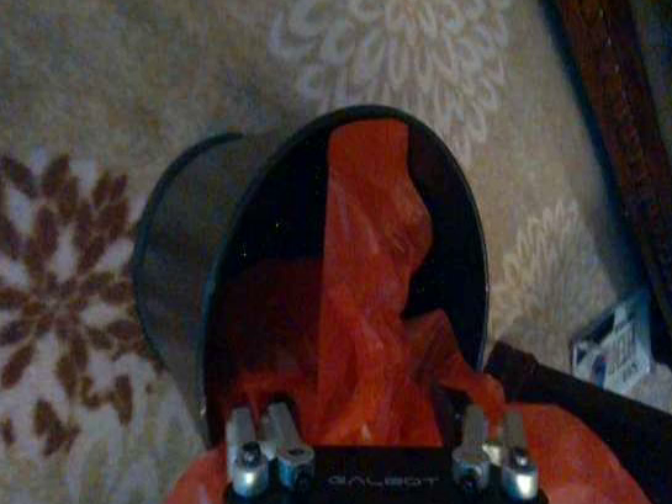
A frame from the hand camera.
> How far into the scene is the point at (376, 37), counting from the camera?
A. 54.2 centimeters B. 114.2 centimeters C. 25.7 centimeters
A.
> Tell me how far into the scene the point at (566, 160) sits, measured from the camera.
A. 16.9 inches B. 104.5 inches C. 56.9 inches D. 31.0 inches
D.
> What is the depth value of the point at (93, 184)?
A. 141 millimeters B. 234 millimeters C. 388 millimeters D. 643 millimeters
C.
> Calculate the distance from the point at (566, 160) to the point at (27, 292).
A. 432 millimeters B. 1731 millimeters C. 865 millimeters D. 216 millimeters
C.
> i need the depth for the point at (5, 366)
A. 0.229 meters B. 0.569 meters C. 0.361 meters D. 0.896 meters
C.
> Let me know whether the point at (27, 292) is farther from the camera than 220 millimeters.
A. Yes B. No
A.
